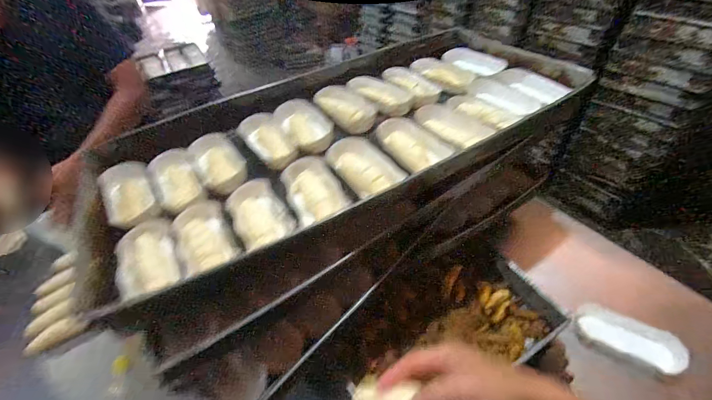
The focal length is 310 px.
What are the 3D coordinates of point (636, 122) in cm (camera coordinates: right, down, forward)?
(121.7, -33.5, 135.6)

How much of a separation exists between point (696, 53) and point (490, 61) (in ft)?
3.146

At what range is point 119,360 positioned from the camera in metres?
0.581

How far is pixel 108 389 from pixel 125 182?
0.376m

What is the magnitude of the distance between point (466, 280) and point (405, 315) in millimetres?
154

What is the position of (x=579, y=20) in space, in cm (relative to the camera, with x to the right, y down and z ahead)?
(94.8, -76.0, 132.4)

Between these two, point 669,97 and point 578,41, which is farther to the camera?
point 578,41

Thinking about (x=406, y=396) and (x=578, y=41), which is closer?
(x=406, y=396)

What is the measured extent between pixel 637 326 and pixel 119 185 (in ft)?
2.988

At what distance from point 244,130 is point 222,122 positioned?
5.3cm

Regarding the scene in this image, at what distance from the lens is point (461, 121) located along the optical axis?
0.543 metres

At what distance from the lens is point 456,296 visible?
23.54 inches

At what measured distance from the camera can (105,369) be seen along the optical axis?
582 mm

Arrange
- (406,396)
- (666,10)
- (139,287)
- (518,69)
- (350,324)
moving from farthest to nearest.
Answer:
(666,10) → (518,69) → (350,324) → (139,287) → (406,396)

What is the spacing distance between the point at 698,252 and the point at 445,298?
66.38 inches

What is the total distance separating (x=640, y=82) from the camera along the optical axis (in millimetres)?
1298

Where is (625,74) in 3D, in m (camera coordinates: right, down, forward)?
(1.141, -0.531, 1.321)

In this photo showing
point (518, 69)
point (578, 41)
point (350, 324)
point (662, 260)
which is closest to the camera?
point (350, 324)

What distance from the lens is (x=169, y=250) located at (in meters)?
0.419

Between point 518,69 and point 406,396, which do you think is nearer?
point 406,396

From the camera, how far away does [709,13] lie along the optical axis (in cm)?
102.5

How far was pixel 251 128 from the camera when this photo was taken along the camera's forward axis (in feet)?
1.934

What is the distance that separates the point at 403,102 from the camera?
607 mm
